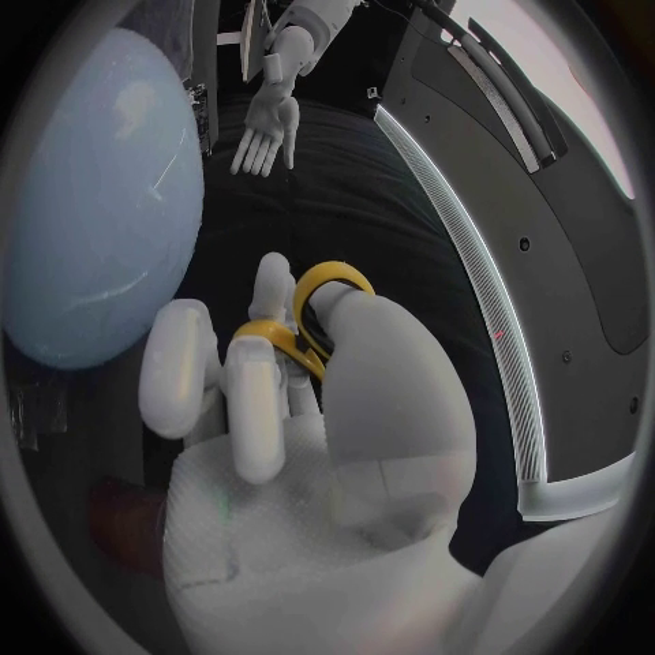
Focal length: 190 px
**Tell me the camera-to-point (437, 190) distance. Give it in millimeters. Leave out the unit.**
1359

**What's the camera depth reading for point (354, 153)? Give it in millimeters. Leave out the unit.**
1338

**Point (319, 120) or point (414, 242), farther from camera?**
point (319, 120)

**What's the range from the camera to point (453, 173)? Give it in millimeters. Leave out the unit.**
1154

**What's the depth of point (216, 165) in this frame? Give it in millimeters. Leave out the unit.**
826

